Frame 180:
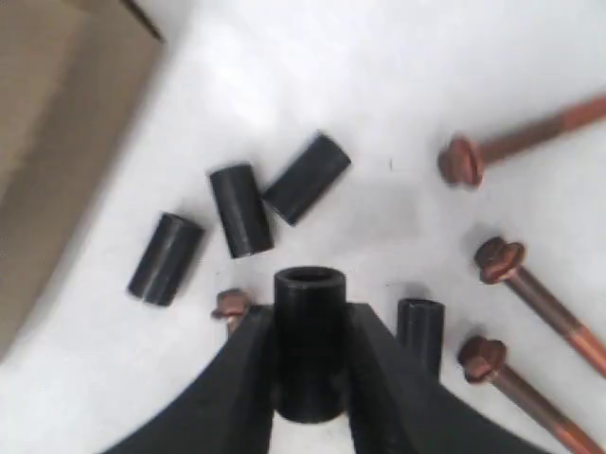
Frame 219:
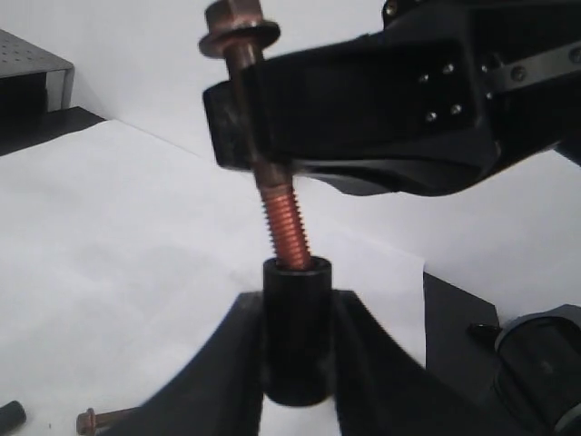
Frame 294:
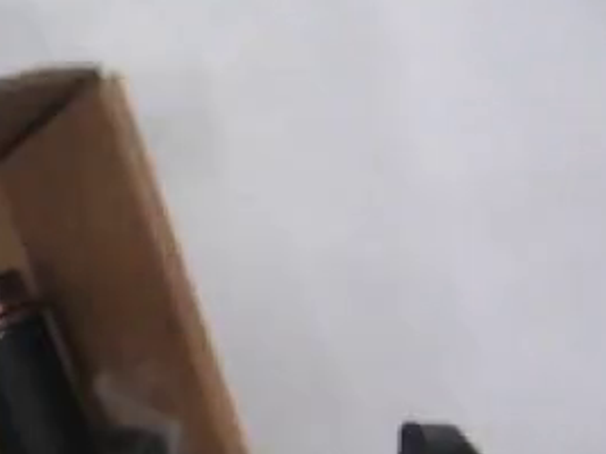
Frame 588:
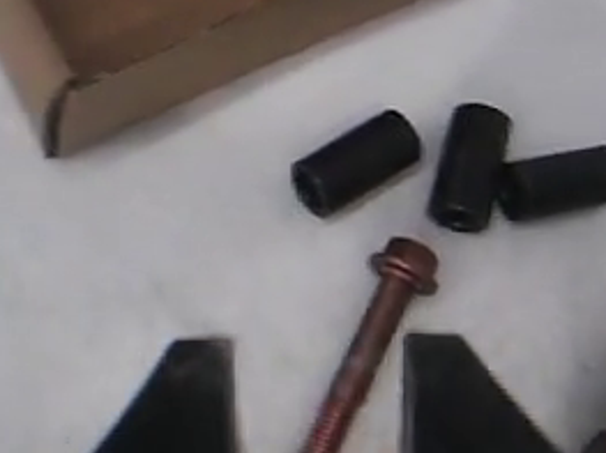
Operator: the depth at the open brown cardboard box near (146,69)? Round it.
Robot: 27 cm
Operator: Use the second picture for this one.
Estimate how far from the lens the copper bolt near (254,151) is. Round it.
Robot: 11 cm
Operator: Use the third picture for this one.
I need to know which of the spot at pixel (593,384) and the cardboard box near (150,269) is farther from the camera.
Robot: the spot at pixel (593,384)
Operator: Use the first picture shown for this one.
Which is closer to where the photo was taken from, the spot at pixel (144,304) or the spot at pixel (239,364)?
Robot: the spot at pixel (239,364)
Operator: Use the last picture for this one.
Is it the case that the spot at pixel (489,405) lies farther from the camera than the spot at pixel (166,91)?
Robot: no
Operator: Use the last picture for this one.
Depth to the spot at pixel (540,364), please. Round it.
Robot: 32 cm
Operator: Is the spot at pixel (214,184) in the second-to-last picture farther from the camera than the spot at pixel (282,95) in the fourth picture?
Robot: no
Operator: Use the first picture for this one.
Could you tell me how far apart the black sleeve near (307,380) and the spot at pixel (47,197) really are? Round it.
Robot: 11 cm
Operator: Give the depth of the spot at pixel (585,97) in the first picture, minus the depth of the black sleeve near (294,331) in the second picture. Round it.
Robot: 6 cm
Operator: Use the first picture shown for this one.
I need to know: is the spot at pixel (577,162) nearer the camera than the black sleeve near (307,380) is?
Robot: no
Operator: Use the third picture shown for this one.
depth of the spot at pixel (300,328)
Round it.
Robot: 24 cm
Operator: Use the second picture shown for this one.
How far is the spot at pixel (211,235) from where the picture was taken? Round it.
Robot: 57 cm
